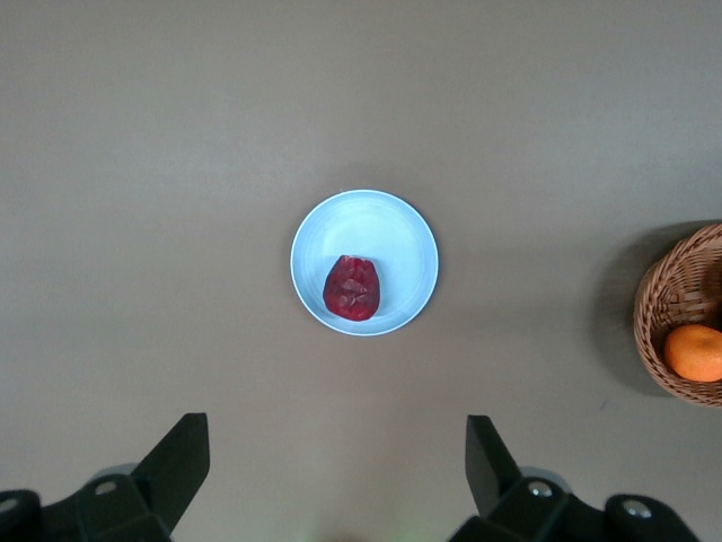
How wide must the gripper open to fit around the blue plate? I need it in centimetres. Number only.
19.8
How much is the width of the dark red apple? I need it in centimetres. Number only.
7.0
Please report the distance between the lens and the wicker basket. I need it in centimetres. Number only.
58.3
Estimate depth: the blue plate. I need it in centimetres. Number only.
60.2
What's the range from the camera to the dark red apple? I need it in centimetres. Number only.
55.4
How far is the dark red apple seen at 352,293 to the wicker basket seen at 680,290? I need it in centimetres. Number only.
44.1
